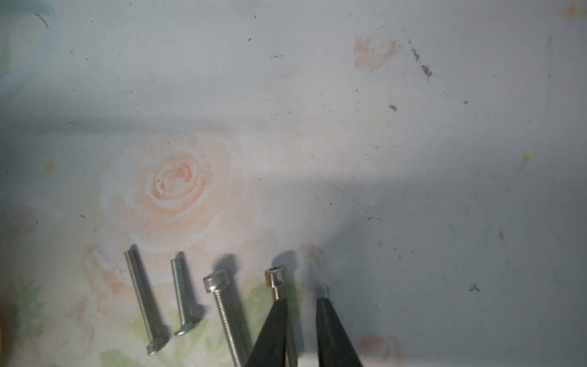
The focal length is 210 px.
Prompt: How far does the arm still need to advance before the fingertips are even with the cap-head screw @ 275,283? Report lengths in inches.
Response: 0.6 in.

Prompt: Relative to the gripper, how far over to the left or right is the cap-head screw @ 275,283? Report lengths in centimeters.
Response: Left 1.2 cm.

